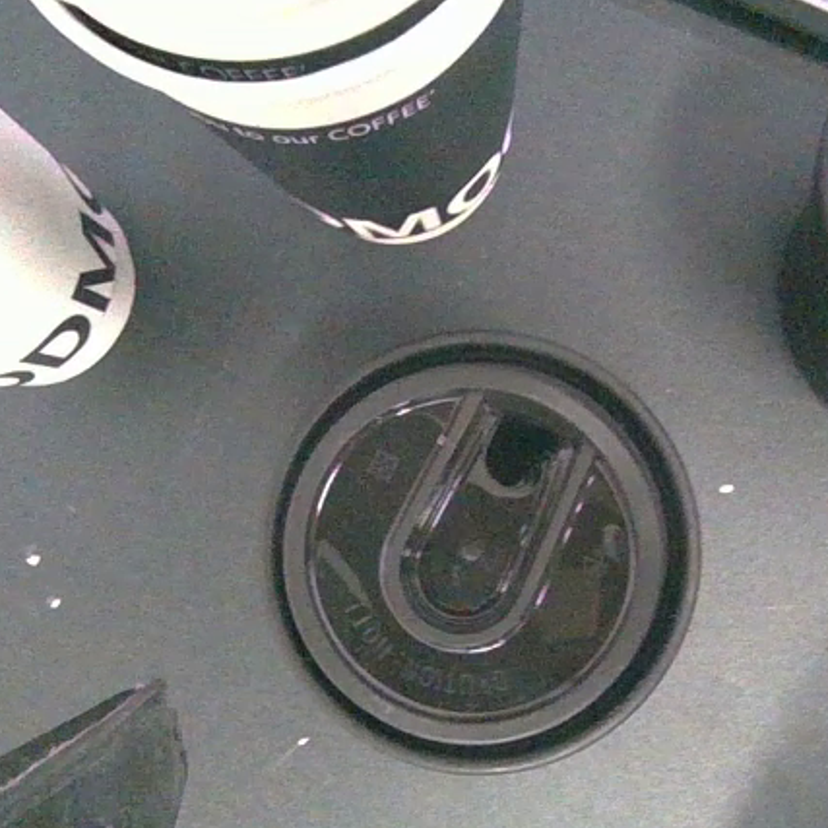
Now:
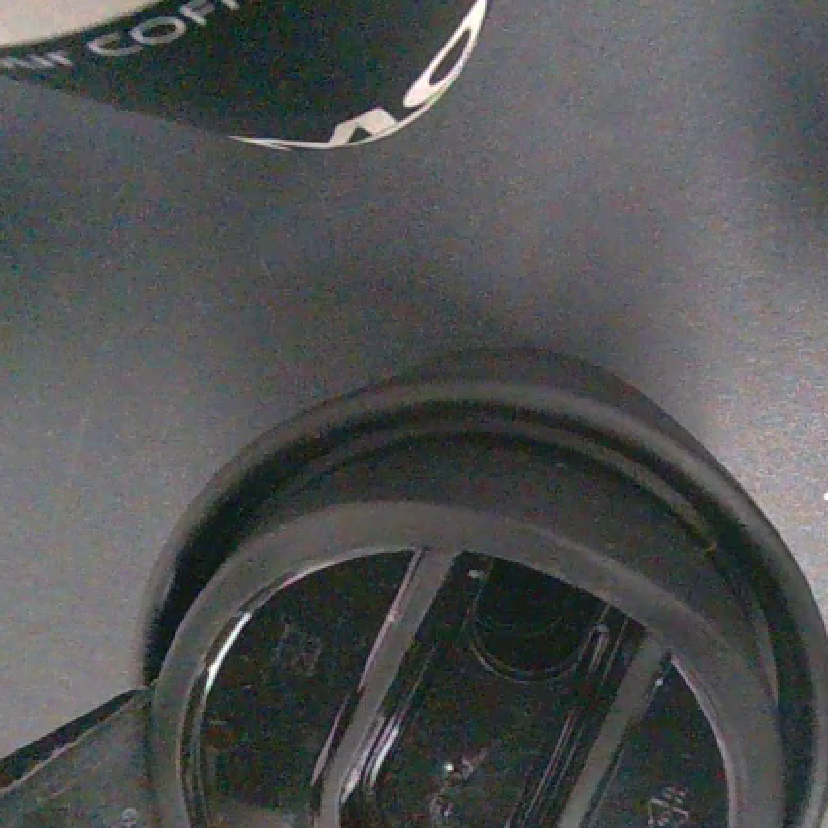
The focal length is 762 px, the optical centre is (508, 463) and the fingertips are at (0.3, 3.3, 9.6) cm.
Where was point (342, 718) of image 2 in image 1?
[406, 504]
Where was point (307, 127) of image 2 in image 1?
[392, 212]
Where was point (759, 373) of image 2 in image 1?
[670, 399]
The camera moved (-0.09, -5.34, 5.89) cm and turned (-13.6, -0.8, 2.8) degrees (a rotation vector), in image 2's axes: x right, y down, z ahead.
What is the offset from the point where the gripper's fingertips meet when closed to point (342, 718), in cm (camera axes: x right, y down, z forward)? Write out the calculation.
Same point in image 1: (406, 504)
Lens distortion: small
Corrected for the turn = (406, 504) rotated by (13.6, 0.8, -2.8) degrees = (413, 326)
Parallax in y = 326 - 718 = -392 px
Pixels from centre = 326 - 463 = -137 px
Depth = (focal length * move down - pixels from centre * move ahead) / parallax = (762 * (-5.34) - (-137) * 5.89) / (-392) = (-4069.08 - (-806.93)) / (-392) = -3262.15 / (-392) = 8.3 cm
Right of the camera = (x - centre x) * depth / focal length = (342 - 508) * 8.3 / 762 = -1.8 cm
Down from the camera = (y - centre y) * depth / focal length = (718 - 463) * 8.3 / 762 = 2.8 cm
From the fingertips = (right, down, depth) - fingertips = (-1.8, 2.8, 8.3) - (0.3, 3.3, 9.6) = (-2.1, -0.5, -1.3) cm
Between the fingers? maybe
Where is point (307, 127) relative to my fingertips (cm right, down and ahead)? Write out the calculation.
Same point in image 1: (392, 212)
Lens distortion: small
Corrected for the turn = (392, 212) rotated by (13.6, 0.8, -2.8) degrees = (372, -2)
Parallax in y = -2 - 127 = -129 px
Pixels from centre = -2 - 463 = -465 px
Depth = (focal length * move down - pixels from centre * move ahead) / parallax = (762 * (-5.34) - (-465) * 5.89) / (-129) = (-4069.08 - (-2738.85)) / (-129) = -1330.23 / (-129) = 10.3 cm
Right of the camera = (x - centre x) * depth / focal length = (307 - 508) * 10.3 / 762 = -2.7 cm
Down from the camera = (y - centre y) * depth / focal length = (127 - 463) * 10.3 / 762 = -4.5 cm
From the fingertips = (right, down, depth) - fingertips = (-2.7, -4.5, 10.3) - (0.3, 3.3, 9.6) = (-3.0, -7.8, 0.7) cm
Between the fingers? no
